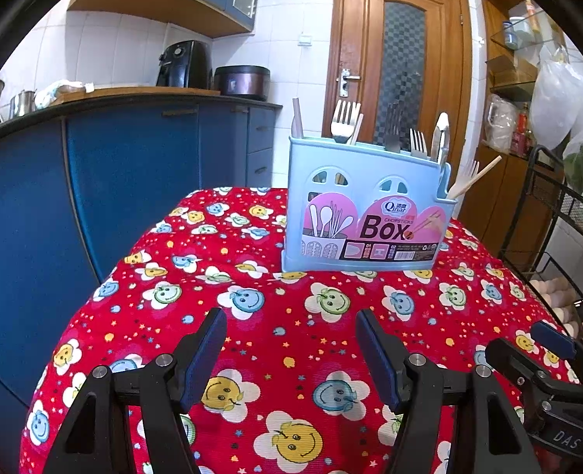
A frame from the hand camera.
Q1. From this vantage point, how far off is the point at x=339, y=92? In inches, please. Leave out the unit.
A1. 46.3

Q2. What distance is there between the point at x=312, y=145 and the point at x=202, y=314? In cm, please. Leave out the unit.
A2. 16.7

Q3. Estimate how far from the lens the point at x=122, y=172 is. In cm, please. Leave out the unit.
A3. 45.0

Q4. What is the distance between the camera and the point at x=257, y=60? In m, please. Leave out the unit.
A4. 1.202

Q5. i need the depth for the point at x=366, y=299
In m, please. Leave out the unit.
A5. 0.206

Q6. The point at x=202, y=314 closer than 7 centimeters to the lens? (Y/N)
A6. N

